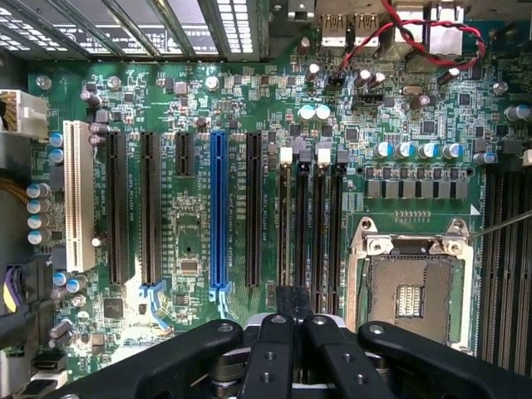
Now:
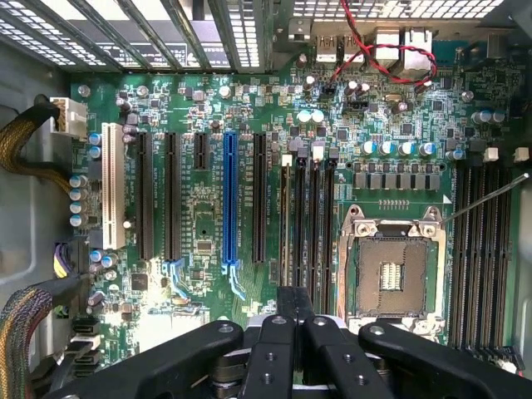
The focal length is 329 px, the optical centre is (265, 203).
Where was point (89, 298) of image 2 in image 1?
[52, 328]
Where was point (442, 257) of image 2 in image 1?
[469, 278]
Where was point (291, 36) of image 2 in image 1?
[291, 14]
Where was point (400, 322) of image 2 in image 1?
hidden
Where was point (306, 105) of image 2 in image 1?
[309, 98]
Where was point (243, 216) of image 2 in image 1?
[235, 231]
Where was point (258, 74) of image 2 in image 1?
[251, 62]
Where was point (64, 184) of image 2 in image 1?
[21, 194]
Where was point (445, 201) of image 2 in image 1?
[472, 212]
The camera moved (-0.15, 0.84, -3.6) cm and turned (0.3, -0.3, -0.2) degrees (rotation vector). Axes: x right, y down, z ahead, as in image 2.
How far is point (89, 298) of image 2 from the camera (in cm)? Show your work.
Same point in image 1: (52, 328)
Lens distortion: small
Corrected for the turn = (52, 328) rotated by (-0.3, 0.3, 0.2) degrees = (54, 329)
Disparity in x = 54 - 89 = -35 px
Pixels from centre = 54 - 265 = -211 px
Depth = (focal length · move right - pixels from centre · move ahead) / disparity = (329 · (-0.15) - (-211) · (-3.6)) / (-35) = (-49.35 - 759.6) / (-35) = -808.95 / (-35) = 23.1 cm
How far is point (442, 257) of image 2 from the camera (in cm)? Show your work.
Same point in image 1: (469, 278)
Lens distortion: small
Corrected for the turn = (469, 278) rotated by (-0.3, 0.3, 0.2) degrees = (471, 281)
Disparity in x = 471 - 442 = 29 px
Pixels from centre = 471 - 265 = 206 px
Depth = (focal length · move right - pixels from centre · move ahead) / disparity = (329 · (-0.15) - 206 · (-3.6)) / 29 = (-49.35 - (-741.6)) / 29 = 692.25 / 29 = 23.9 cm
